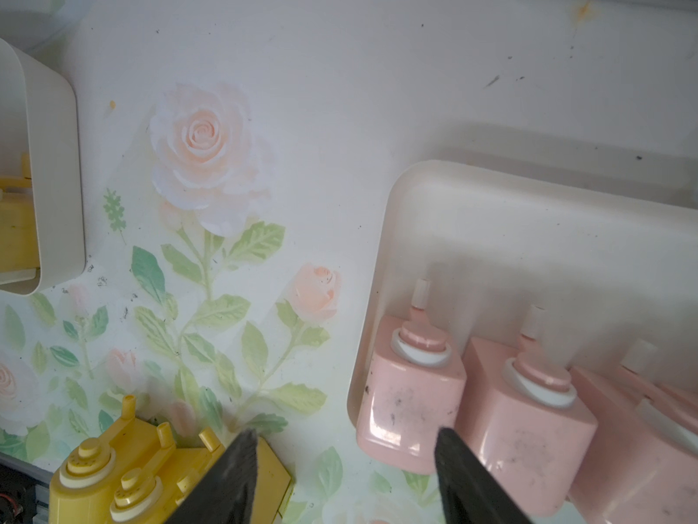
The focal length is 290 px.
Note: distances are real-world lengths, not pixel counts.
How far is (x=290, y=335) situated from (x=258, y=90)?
0.615ft

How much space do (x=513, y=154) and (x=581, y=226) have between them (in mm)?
65

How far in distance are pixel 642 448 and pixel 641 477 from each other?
0.01m

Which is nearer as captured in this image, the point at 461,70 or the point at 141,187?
the point at 461,70

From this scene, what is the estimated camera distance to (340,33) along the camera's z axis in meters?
0.22

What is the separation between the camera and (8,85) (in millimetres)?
269

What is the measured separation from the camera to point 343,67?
0.22 meters

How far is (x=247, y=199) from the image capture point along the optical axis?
24.6cm

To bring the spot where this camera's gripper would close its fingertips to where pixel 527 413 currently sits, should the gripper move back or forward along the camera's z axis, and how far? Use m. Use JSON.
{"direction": "forward", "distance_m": 0.057}

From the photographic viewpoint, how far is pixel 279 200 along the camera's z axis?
24.1 centimetres

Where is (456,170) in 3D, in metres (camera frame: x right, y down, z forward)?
(0.069, -0.054, 0.191)

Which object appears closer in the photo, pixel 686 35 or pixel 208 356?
pixel 686 35

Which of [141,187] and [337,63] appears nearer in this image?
[337,63]

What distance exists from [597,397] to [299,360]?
0.701 ft

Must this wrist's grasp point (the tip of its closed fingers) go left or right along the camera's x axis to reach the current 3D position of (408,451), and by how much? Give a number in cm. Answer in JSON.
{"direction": "right", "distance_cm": 3.4}

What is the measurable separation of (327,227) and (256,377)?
147 mm

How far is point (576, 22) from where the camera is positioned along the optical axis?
19.2 cm

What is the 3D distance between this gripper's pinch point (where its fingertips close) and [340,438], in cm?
19.6

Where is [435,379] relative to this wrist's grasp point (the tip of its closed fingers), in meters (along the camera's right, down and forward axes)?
(0.047, 0.005, 0.064)

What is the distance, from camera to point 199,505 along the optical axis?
0.06 meters

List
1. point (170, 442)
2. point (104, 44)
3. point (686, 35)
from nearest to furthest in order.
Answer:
point (686, 35) → point (104, 44) → point (170, 442)

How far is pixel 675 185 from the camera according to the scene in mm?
194

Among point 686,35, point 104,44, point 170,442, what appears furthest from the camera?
point 170,442

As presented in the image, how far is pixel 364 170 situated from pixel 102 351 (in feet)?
1.03

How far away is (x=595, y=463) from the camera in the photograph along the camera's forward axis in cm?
16.3

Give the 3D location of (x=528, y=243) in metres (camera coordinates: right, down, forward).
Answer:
(0.128, -0.012, 0.211)

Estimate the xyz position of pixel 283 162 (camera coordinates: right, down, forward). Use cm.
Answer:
(-5.3, -7.3, 23.7)
